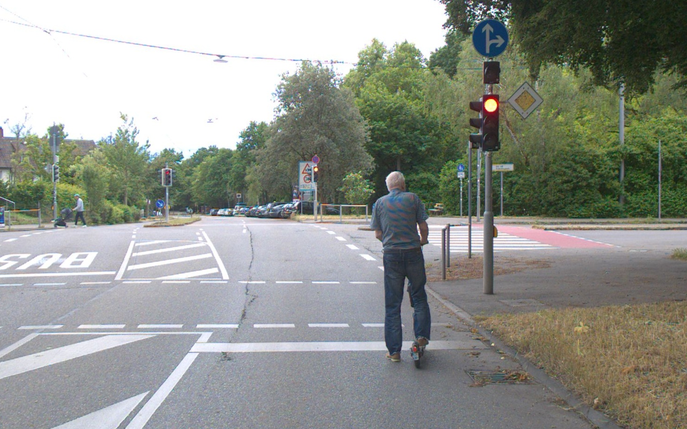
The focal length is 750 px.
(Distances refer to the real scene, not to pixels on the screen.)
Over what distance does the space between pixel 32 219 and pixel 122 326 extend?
3936cm

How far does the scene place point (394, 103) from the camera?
6120 cm

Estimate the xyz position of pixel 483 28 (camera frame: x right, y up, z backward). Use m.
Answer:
(2.25, 2.84, -11.99)

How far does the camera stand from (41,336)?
28.1 ft

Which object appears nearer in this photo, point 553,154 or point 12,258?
point 12,258

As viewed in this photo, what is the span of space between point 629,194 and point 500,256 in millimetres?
25953

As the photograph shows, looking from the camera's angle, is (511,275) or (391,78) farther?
(391,78)

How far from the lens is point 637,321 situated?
24.8 feet

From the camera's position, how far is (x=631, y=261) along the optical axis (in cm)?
1718

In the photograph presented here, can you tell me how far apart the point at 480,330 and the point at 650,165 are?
37.7 m

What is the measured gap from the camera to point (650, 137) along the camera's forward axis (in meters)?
42.7

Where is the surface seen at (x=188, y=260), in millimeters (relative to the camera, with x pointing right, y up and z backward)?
(-3791, -1070, -18506)

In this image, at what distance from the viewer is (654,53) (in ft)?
57.1

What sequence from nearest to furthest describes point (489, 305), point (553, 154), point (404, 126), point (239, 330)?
1. point (239, 330)
2. point (489, 305)
3. point (553, 154)
4. point (404, 126)

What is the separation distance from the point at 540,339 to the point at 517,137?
39692 millimetres

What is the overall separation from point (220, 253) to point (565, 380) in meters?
15.0

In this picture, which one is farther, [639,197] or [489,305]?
[639,197]

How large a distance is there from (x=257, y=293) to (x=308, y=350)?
4.90m

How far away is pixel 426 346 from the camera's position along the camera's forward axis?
742cm

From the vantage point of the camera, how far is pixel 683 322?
24.2ft

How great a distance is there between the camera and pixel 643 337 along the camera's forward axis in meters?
6.91

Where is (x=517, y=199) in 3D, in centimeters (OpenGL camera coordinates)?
(1016, 81, -4359)

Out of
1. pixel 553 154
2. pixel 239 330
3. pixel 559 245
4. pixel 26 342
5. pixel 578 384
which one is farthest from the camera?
pixel 553 154
